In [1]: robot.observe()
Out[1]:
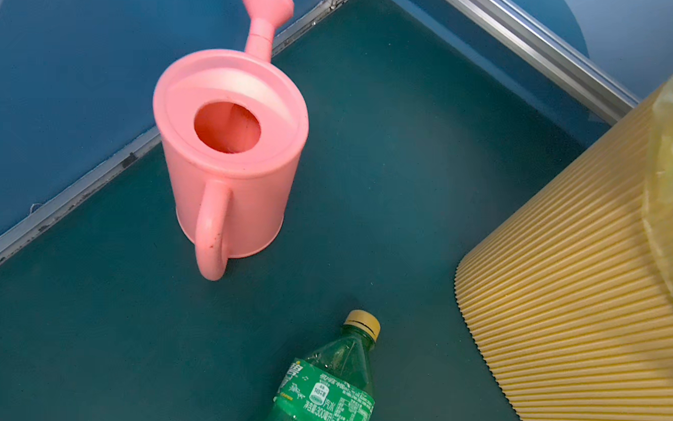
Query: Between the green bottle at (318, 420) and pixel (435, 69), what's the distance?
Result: 0.448 meters
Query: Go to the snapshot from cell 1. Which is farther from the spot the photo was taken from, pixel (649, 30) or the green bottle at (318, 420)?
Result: Pixel (649, 30)
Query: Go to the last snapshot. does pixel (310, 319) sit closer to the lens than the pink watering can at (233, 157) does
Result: No
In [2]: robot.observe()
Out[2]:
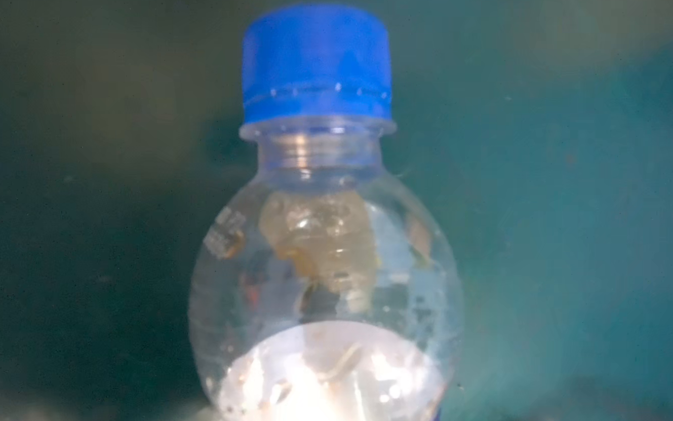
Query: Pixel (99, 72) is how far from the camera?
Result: 0.092 meters
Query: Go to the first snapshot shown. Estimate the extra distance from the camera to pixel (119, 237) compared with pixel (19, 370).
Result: 0.058 meters
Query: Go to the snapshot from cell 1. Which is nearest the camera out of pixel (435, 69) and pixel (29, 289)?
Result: Pixel (29, 289)
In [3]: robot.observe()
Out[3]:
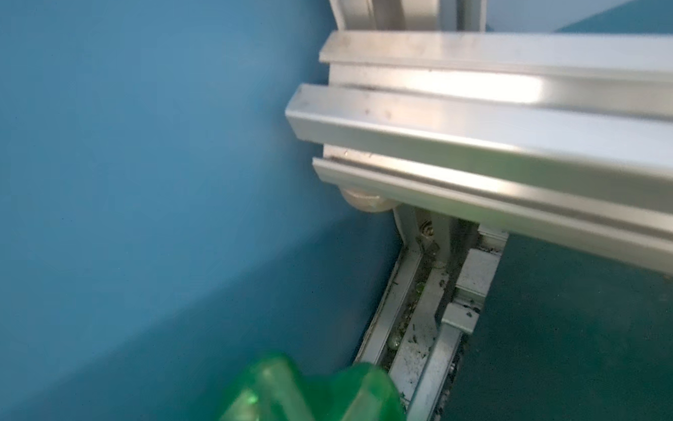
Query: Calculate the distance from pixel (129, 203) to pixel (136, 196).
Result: 0.002 meters
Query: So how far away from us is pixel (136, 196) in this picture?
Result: 0.066 meters
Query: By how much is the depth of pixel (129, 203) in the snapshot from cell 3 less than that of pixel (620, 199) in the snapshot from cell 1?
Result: 0.131 meters
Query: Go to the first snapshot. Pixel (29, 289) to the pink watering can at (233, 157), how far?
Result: 0.182 meters
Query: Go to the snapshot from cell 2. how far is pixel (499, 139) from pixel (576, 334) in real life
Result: 0.132 meters
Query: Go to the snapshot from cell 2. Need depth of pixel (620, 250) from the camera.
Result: 0.222 meters
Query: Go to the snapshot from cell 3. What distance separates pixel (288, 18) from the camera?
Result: 0.088 meters
